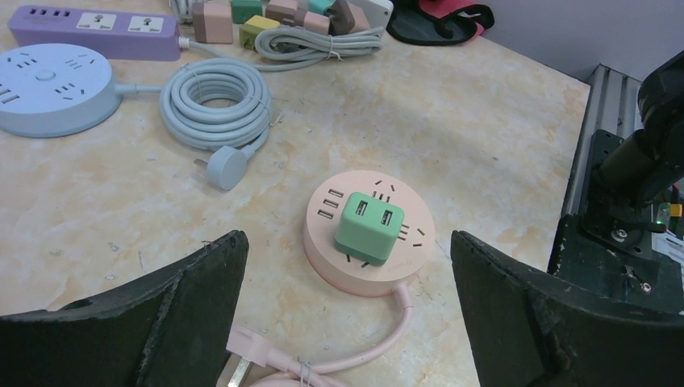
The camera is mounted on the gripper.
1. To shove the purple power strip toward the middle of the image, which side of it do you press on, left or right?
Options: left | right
left
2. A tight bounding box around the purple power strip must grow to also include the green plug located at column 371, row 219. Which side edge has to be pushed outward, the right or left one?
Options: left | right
right
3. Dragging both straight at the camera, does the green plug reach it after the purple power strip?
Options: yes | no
no
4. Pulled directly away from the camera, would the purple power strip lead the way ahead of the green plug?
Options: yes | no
yes
